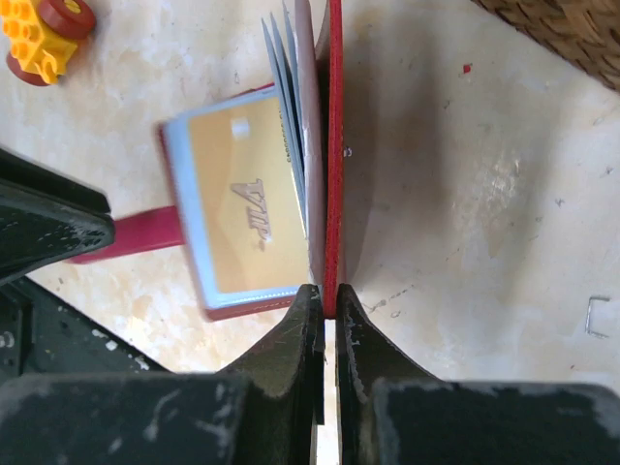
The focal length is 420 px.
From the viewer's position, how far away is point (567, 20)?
0.098 metres

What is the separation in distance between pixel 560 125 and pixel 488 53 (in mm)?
37

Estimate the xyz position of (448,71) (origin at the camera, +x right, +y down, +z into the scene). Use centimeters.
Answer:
(5.3, -6.2, 15.7)

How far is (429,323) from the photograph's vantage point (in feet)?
0.560

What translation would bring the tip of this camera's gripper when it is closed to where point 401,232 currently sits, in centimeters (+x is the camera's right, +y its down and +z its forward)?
(3.1, -2.2, 2.5)

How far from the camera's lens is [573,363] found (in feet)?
0.466

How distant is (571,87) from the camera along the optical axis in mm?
135

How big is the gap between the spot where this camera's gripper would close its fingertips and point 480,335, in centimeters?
6.4

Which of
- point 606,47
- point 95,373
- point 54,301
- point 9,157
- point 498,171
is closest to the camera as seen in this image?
point 606,47

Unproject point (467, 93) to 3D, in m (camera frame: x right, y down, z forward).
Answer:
(0.059, -0.052, 0.154)

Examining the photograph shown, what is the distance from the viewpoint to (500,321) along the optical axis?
15.5 centimetres

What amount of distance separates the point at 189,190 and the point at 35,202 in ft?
0.203

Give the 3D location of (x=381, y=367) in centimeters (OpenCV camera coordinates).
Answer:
(1.3, 2.5, 7.7)

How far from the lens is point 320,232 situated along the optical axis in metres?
0.121

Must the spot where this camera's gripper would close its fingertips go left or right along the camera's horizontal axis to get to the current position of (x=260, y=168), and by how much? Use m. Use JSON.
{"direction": "left", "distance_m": 0.030}

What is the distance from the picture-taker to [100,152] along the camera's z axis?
11.06 inches

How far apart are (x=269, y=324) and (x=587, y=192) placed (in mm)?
154

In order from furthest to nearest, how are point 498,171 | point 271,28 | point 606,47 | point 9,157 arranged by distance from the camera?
point 271,28
point 9,157
point 498,171
point 606,47

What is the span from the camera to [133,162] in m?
0.264

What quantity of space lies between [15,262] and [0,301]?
223mm

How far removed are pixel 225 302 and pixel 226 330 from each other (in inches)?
1.36

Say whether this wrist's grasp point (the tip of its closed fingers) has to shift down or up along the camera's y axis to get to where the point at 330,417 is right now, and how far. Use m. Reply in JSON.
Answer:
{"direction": "down", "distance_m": 0.068}

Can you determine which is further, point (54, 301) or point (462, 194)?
point (54, 301)

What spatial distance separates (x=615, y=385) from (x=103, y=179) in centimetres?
29.4

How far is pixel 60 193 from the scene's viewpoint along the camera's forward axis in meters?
0.177

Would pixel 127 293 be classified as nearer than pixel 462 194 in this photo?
No

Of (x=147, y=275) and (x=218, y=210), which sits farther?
(x=147, y=275)
